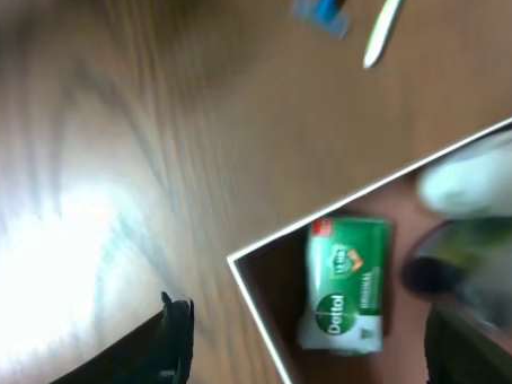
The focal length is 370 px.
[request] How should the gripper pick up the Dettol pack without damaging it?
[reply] Grip it gently by its two long sides and lift it straight up, clear of the box walls.
[request] I'm curious how long the soap at pixel (344,282) is.
[reply] 8.8 cm.
[request] To pick up the soap at pixel (344,282), how wide is it across?
[reply] 5.0 cm.
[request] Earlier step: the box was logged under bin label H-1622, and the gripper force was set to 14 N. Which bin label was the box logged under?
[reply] The box was logged under bin label H-1622.
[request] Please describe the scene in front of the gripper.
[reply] A wooden surface with a bright patch of glare holds an open box with a pale rim. Inside the box are a green Dettol pack and some blurry items, including something whitish. A blue item and a thin pale object lie outside the box near the top, and dark gripper fingers show at the bottom.
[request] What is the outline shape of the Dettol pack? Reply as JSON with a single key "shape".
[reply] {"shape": "rectangle"}
